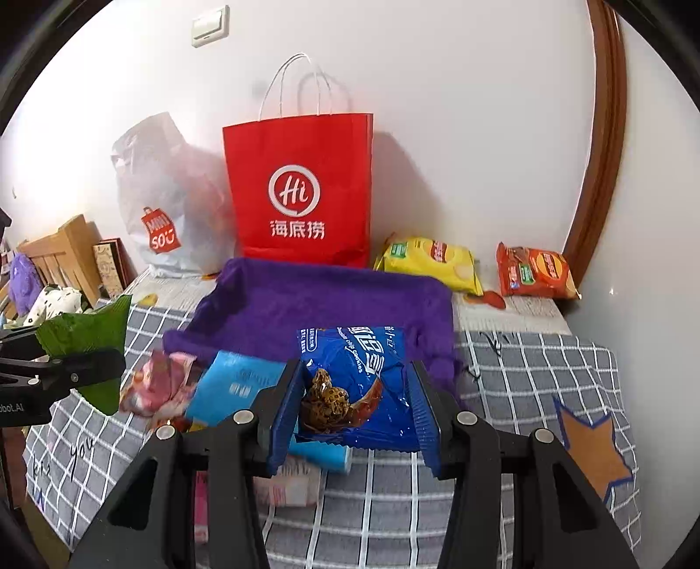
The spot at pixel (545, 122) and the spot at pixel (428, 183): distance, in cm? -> About 28.1cm.
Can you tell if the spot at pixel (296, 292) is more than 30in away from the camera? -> No.
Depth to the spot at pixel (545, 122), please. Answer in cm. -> About 33.1cm.
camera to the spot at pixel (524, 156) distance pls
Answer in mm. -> About 386mm.
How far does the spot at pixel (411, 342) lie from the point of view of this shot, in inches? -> About 13.4in.
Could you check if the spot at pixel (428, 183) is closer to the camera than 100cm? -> Yes.
